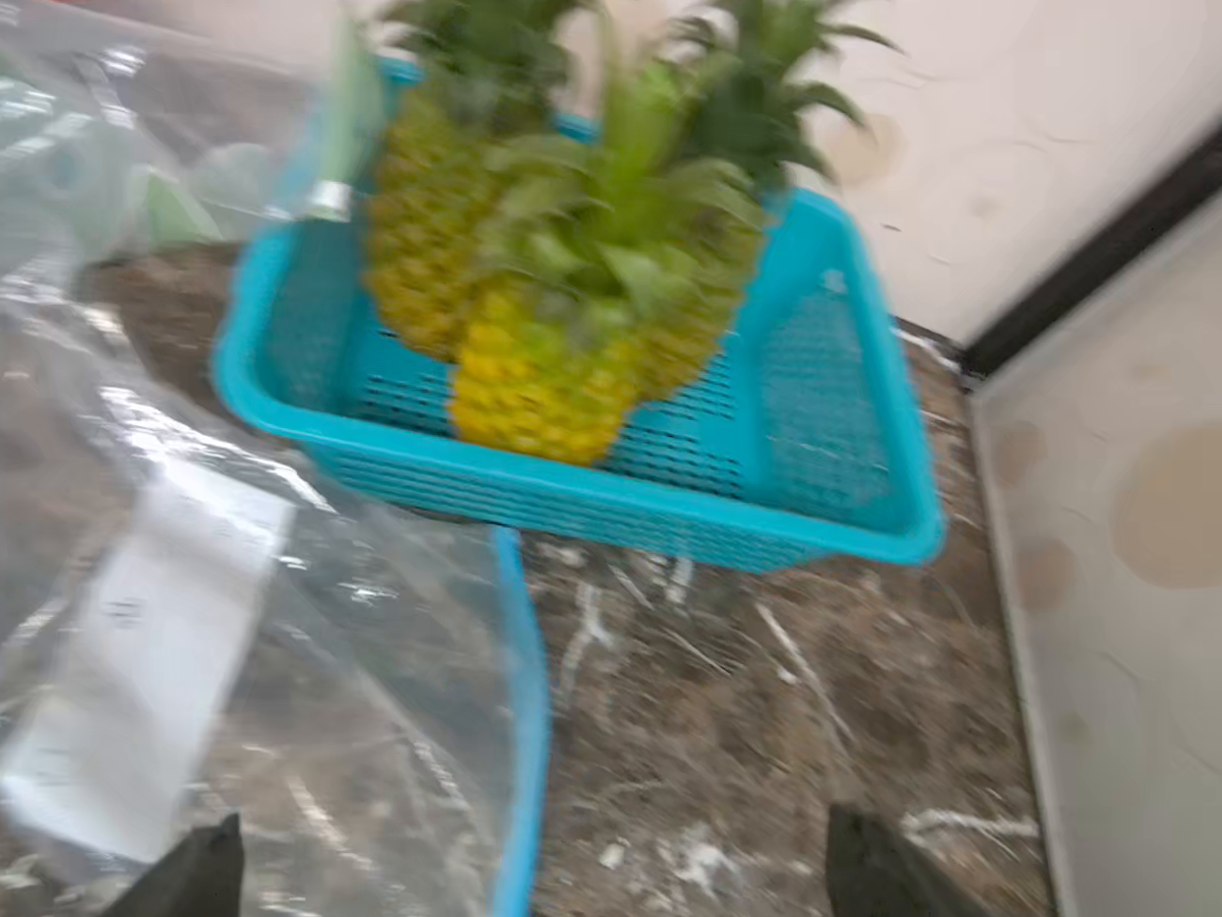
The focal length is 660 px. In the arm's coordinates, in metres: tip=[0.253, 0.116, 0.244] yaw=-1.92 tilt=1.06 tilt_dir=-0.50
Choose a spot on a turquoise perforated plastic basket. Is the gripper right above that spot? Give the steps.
Turquoise perforated plastic basket: pixel (767, 472)
Going straight down, the gripper lands at: (398, 911)
Offset right in the picture: about 0.220 m
Offset up in the picture: about 0.242 m
Picture right, in the arm's axes = (cos(yaw), sin(yaw)) = (cos(-1.92), sin(-1.92)) = (-0.342, -0.940)
Picture up, in the arm's axes = (-sin(yaw), cos(yaw)) = (0.940, -0.342)
Move = offset right * picture right + offset up * picture up = 0.220 * (-0.342, -0.940) + 0.242 * (0.940, -0.342) = (0.152, -0.290) m
New position = tip + move = (0.253, 0.116) + (0.152, -0.290) = (0.405, -0.174) m
Distance to move = sqrt(0.152^2 + (-0.290)^2) = 0.327 m
Lined up (within 0.02 m)? 0.327 >= 0.02, so no
